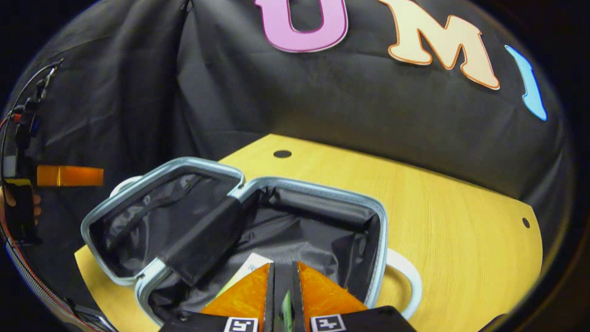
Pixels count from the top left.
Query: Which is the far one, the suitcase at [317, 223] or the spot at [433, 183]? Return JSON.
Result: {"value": "spot at [433, 183]"}
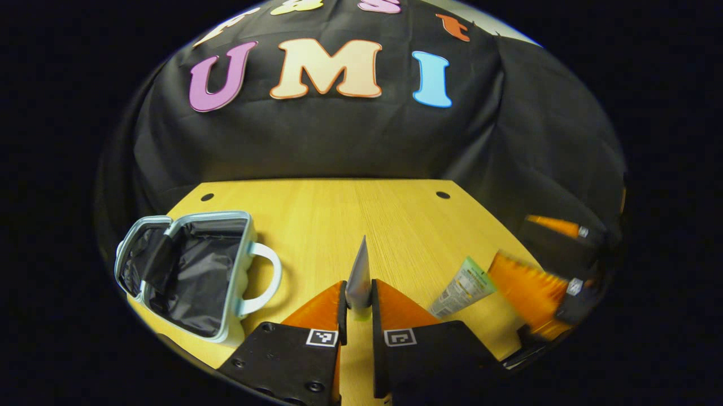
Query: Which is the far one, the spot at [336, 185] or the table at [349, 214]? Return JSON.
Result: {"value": "spot at [336, 185]"}
